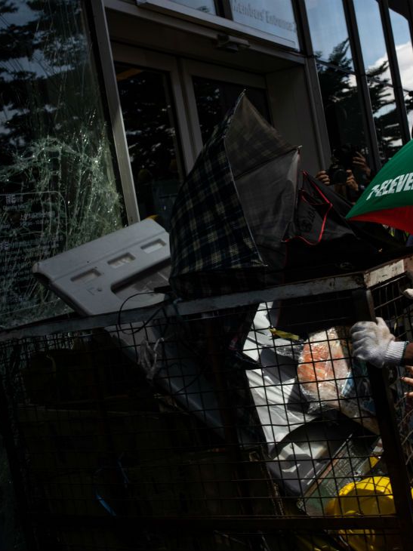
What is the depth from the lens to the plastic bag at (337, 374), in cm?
227.7
